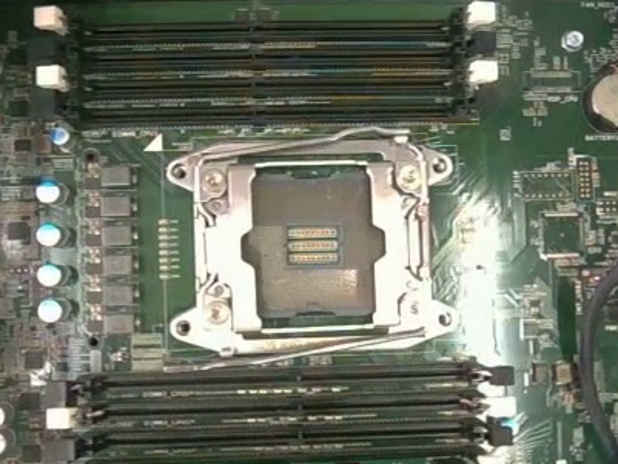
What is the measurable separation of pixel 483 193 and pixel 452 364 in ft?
0.210

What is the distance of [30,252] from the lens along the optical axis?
0.707 feet

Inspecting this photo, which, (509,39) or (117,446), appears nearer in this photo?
(117,446)

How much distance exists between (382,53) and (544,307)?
0.363ft

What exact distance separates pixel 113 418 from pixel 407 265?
0.118 m

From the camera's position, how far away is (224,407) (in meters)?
0.211

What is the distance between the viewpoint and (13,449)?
208mm

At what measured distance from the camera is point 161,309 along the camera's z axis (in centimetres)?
21.6

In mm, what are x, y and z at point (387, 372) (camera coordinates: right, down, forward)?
(28, 51, 216)

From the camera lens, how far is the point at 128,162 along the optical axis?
220 millimetres

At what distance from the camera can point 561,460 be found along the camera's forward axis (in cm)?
21.8

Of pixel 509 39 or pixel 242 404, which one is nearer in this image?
pixel 242 404

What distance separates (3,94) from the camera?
0.221 m

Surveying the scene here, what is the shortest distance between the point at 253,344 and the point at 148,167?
0.244ft

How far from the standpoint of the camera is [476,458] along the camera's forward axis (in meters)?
0.205

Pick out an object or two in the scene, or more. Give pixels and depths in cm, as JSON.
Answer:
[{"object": "motherboard", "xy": [546, 238], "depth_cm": 22.7}]

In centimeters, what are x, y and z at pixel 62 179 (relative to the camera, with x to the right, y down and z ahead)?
(-8.9, -1.9, 21.9)
